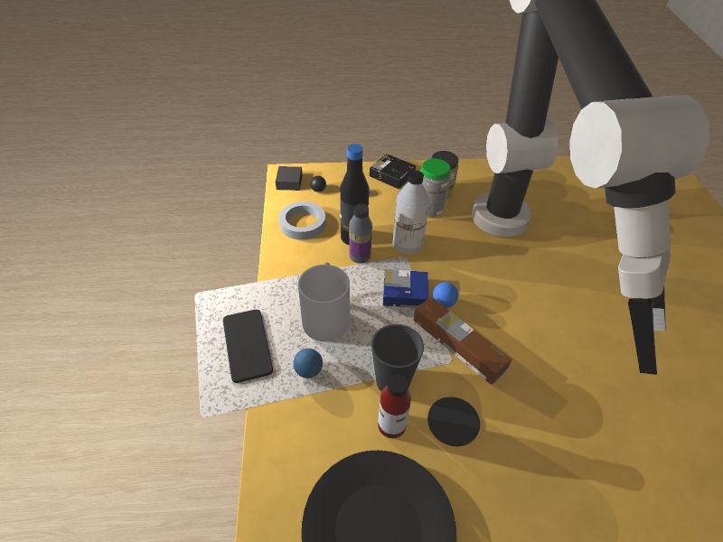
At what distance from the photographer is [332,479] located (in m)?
0.738

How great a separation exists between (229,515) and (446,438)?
103.6 centimetres

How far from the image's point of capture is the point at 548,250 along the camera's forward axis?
110.7 cm

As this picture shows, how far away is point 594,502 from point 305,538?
0.427 m

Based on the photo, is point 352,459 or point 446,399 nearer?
point 352,459

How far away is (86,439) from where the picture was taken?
5.547 feet

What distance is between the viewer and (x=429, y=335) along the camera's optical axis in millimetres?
941

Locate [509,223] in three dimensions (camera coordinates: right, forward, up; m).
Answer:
(0.330, 1.114, 0.106)

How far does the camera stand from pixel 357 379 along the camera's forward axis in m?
0.873

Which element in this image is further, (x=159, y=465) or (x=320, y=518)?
(x=159, y=465)

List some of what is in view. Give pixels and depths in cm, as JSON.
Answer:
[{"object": "ball", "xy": [446, 294], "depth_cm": 95.3}, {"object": "box", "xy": [288, 178], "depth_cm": 122.5}, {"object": "bottle", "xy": [352, 190], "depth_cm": 99.8}]

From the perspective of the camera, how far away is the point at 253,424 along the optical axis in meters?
0.813

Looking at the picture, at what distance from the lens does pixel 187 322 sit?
203.5 cm

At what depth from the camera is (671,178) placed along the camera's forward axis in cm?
59.1

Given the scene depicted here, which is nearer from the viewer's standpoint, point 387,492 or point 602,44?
point 602,44

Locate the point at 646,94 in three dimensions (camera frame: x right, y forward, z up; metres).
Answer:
(0.341, 0.597, 0.211)

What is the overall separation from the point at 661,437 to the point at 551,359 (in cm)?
20.3

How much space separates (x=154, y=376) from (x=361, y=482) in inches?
53.55
